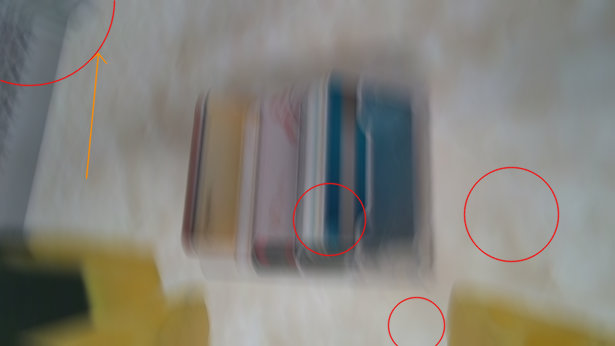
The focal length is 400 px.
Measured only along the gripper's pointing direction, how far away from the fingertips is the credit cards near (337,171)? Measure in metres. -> 0.112 m
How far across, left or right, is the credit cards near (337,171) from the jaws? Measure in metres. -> right 0.005 m
